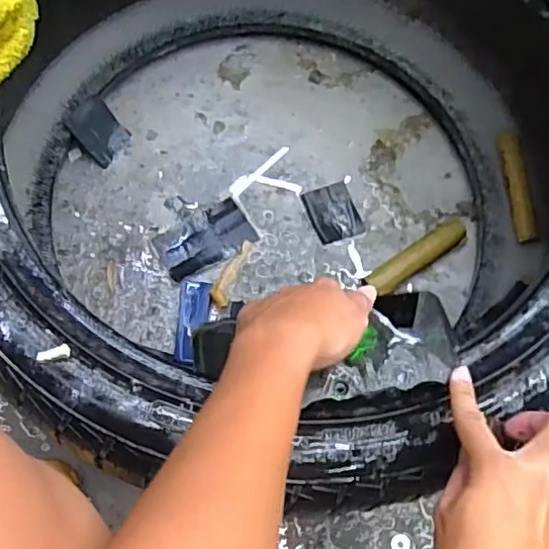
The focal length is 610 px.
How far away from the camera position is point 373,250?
0.77 m

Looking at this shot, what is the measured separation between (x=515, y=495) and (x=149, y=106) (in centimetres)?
65.1

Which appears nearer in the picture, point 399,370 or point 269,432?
point 269,432

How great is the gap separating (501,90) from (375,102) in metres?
0.15

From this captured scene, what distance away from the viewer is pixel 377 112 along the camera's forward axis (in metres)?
0.84

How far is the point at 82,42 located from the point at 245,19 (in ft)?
0.69

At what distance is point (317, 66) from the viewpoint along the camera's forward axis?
2.796 feet

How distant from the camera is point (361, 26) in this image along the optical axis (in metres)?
0.85

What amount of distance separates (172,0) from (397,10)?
0.29 m

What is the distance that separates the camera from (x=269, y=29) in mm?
849

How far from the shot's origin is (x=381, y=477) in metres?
0.43

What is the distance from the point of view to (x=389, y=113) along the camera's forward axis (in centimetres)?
84.0

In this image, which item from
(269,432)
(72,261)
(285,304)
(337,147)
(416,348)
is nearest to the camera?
(269,432)

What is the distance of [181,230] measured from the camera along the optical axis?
0.75 metres

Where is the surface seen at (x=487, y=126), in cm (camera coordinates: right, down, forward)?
(26.0, -17.7, 80.6)

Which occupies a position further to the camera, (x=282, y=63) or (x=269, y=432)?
(x=282, y=63)

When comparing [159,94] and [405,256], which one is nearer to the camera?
[405,256]

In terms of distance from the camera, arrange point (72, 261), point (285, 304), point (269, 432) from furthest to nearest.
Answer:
point (72, 261)
point (285, 304)
point (269, 432)

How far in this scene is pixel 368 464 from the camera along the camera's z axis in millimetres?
426

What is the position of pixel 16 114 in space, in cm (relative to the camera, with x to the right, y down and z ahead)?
(-31.4, -19.2, 74.0)

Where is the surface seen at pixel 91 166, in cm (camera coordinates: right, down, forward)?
(-23.1, -13.4, 76.7)

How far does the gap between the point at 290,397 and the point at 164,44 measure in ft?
2.06

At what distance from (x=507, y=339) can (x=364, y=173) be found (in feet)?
1.21
